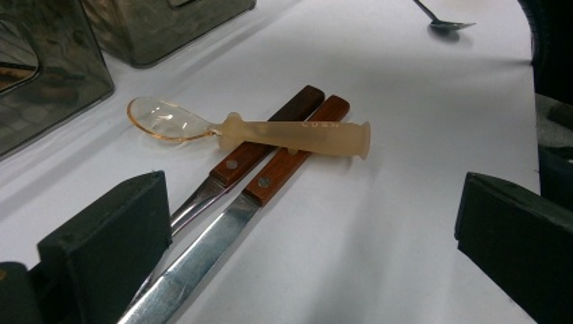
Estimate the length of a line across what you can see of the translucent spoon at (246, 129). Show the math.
Actual span ≈ 12.7 cm
Edge pixels: (129, 116), (368, 143)
Apparent span = √((368 − 129)² + (143 − 116)²) = 241 px
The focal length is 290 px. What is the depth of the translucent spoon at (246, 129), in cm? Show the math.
Distance = focal length × actual span / apparent span = 290 × 12.7 / 241 = 15.3 cm
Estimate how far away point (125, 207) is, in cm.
6.4
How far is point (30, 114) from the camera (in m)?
0.15
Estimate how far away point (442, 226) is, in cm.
15.2
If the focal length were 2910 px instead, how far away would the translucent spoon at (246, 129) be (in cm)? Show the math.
Distance = focal length × actual span / apparent span = 2910 × 12.7 / 241 = 153.3 cm
